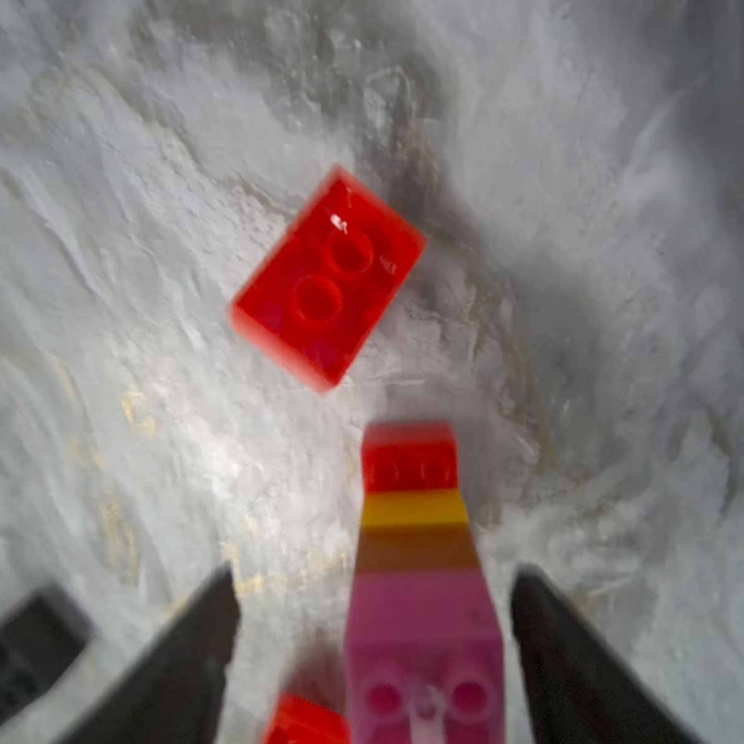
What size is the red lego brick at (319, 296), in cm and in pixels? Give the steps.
True span ≈ 5.2 cm
Edge pixels: (273, 358), (387, 206)
Span in the image = sqrt((387 - 273)^2 + (358 - 206)^2) = 190 px
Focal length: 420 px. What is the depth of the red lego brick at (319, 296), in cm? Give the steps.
Distance = focal length * true span / span in the image = 420 * 5.2 / 190 = 11.5 cm
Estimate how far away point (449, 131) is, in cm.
13.7
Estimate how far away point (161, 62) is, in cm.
13.5
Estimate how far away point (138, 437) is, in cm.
15.6
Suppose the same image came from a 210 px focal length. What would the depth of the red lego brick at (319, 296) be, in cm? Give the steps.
Distance = focal length * true span / span in the image = 210 * 5.2 / 190 = 5.7 cm
